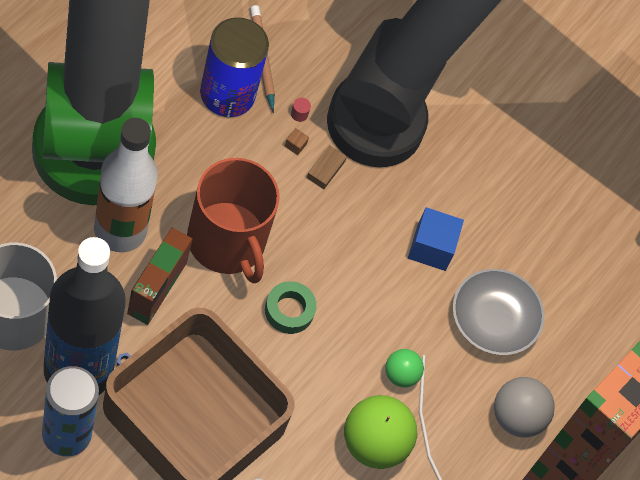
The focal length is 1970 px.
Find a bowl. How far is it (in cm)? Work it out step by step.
Pixel: (498, 311)
Edges: (453, 312), (543, 312)
Apparent size = 543 - 453 = 90 px
Physical size ~ 10.4 cm
Distance = focal length * physical size / apparent size = 1970 * 10.4 / 90 = 227.6 cm
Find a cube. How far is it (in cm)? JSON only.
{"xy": [296, 141], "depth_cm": 228.3}
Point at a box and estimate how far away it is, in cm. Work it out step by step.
Pixel: (159, 276)
Edges: (133, 317), (185, 235)
Apparent size = sqrt((185 - 133)**2 + (317 - 235)**2) = 97 px
Physical size ~ 10.8 cm
Distance = focal length * physical size / apparent size = 1970 * 10.8 / 97 = 219.3 cm
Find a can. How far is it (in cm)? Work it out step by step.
Pixel: (234, 67)
Edges: (206, 60), (261, 74)
Apparent size = sqrt((261 - 206)**2 + (74 - 60)**2) = 57 px
Physical size ~ 6.4 cm
Distance = focal length * physical size / apparent size = 1970 * 6.4 / 57 = 221.2 cm
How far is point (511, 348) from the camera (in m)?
2.220
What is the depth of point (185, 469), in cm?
204.6
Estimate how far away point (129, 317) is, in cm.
217.6
